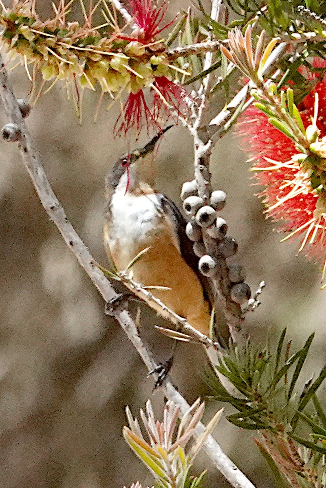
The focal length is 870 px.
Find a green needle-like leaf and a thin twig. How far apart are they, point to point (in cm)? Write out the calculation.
Green needle-like leaf: pixel (300, 364), depth ≈ 36.6 cm
Thin twig: pixel (166, 310), depth ≈ 40.1 cm
Offset in the image plane ≈ 6.0 cm
Depth offset = 40.1 - 36.6 = 3.5 cm
Distance = √(offset in the image plane² + depth offset²) = √(6.0² + 3.5²) = 6.9 cm
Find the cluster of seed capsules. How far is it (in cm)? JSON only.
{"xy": [218, 241], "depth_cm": 39.7}
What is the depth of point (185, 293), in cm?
54.7
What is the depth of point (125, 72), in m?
0.332
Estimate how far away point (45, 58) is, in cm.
32.8
